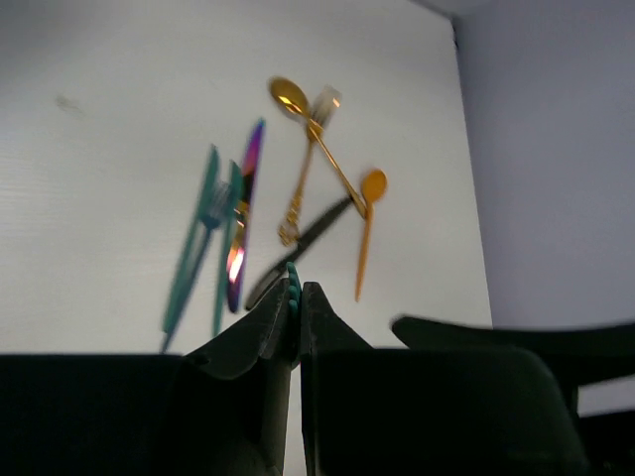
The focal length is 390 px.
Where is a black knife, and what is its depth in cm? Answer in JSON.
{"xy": [322, 223], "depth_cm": 47.0}
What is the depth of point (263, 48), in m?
0.45
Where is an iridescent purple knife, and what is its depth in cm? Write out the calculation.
Pixel: (236, 260)
Opposite edges: (230, 310), (255, 126)
Apparent size = √((255 − 230)² + (310 − 126)²) = 186 px
Physical size ≈ 20.1 cm
Distance = focal length × physical size ÷ apparent size = 390 × 20.1 ÷ 186 = 42.1 cm
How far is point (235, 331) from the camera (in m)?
0.09
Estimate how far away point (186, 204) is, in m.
0.37
